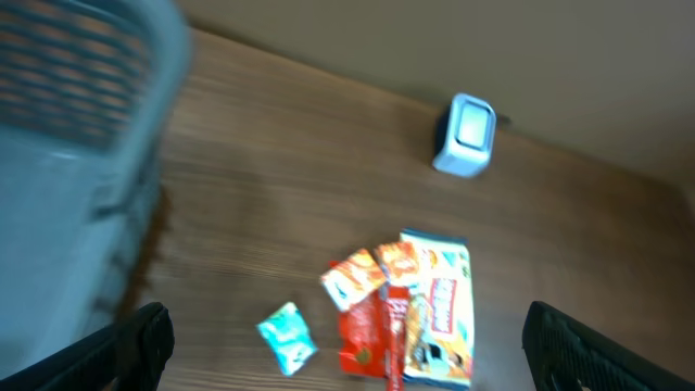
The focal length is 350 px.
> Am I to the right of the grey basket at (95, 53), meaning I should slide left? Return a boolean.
true
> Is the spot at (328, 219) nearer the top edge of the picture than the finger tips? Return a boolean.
True.
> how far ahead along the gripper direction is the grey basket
Still 23.4 cm.
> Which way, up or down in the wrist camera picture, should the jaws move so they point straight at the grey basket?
Go up to aim at the grey basket.
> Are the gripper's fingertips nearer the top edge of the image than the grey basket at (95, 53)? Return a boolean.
False.
